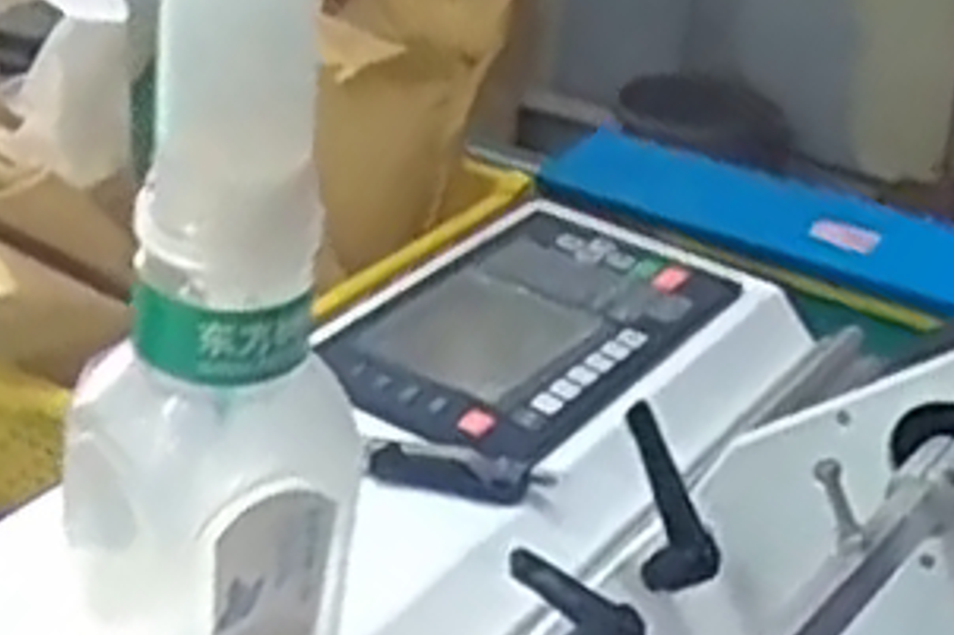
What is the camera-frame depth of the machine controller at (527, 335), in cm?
65.0
